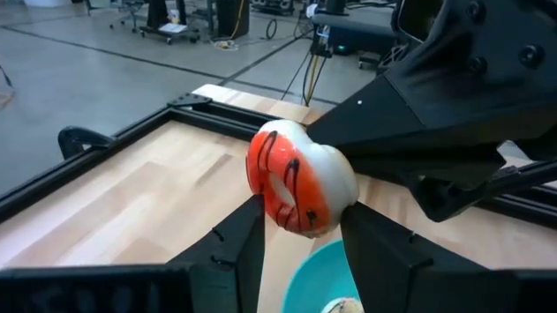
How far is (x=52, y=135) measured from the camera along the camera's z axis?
6.532 ft

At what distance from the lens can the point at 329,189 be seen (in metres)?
0.10

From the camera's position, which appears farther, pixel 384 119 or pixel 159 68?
pixel 159 68

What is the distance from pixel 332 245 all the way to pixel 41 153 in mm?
2184

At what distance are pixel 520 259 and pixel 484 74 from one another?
337mm

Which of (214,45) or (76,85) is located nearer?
(76,85)

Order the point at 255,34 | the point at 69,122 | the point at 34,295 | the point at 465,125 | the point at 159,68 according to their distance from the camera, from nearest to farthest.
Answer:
the point at 34,295
the point at 465,125
the point at 69,122
the point at 159,68
the point at 255,34

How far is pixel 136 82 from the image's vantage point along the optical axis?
9.299ft

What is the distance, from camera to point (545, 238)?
0.35 meters

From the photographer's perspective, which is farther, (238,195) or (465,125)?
(238,195)

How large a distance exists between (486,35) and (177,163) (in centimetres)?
39.5

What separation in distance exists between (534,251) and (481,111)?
36.2 centimetres

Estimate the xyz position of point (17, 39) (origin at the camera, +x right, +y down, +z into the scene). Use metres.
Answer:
(-3.251, -1.460, 3.561)

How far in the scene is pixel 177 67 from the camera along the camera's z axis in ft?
10.67

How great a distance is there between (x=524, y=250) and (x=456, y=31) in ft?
1.18

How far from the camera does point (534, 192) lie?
1.288 feet

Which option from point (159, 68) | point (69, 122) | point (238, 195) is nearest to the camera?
point (238, 195)

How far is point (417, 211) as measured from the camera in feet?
1.23

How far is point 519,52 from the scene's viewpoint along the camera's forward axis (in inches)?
3.49

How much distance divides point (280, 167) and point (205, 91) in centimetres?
58.9

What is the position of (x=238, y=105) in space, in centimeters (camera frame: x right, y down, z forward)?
(-8.2, -10.5, 59.2)

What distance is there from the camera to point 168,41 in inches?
157.17

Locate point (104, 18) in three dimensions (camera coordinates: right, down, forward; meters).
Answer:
(-2.865, -2.283, 4.698)
